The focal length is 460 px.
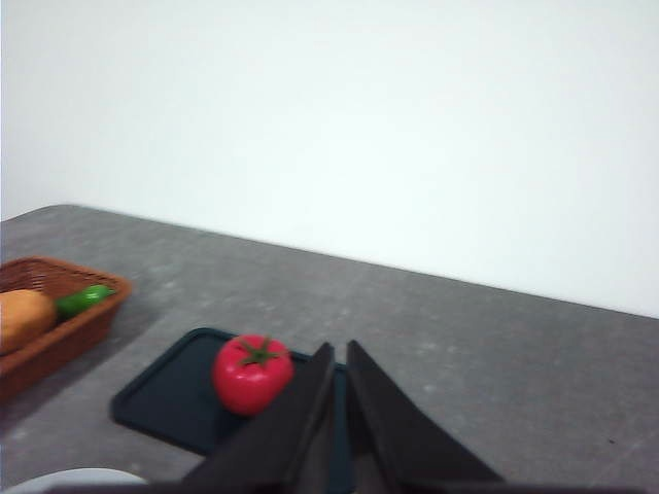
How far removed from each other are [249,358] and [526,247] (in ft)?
1.547

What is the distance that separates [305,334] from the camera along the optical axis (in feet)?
1.995

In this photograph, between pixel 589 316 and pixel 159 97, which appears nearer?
pixel 589 316

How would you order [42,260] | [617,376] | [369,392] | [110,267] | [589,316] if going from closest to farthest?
[369,392] → [617,376] → [42,260] → [589,316] → [110,267]

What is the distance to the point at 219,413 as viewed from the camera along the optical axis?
47.5cm

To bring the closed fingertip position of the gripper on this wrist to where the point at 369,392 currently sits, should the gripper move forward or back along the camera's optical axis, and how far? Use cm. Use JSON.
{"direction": "back", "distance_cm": 3.1}

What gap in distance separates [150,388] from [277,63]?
19.80 inches

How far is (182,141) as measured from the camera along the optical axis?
0.835 m

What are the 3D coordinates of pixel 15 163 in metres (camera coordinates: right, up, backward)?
(-0.671, 0.172, -0.972)

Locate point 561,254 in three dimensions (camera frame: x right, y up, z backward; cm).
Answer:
(33.8, -1.4, -70.5)

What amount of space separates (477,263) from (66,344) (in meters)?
0.580

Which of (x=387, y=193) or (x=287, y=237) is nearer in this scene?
(x=387, y=193)

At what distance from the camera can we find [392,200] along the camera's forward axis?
2.477ft

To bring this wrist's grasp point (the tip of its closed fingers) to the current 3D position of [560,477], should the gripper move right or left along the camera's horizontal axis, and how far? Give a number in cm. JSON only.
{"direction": "right", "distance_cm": 20.4}

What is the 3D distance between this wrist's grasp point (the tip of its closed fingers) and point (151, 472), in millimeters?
375

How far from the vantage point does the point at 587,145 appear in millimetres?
638

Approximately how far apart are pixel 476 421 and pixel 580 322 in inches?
11.17

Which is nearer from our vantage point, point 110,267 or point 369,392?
point 369,392

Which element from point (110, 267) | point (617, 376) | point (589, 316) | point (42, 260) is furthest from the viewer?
point (110, 267)

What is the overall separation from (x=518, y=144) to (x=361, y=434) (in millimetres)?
649

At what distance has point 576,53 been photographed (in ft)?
1.967

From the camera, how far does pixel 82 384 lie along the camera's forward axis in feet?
1.658

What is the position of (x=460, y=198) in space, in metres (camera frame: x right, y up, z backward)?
(0.190, 0.074, -0.719)

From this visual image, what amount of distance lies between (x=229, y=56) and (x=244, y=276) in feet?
1.158

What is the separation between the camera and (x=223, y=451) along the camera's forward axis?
7.4 cm

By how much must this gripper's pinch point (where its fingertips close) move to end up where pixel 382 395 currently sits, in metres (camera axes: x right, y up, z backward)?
(0.008, 0.000, 0.032)

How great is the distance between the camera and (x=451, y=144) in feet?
2.269
